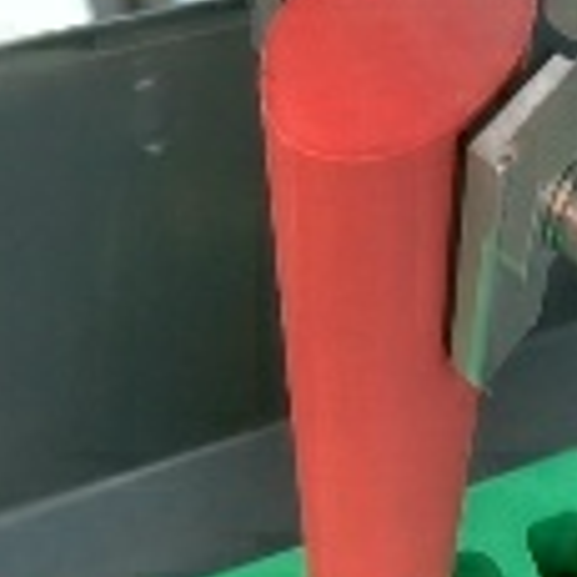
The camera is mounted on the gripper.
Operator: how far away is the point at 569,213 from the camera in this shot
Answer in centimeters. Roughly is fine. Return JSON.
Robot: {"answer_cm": 11}
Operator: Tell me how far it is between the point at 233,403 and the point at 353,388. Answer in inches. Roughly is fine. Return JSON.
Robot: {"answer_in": 10}
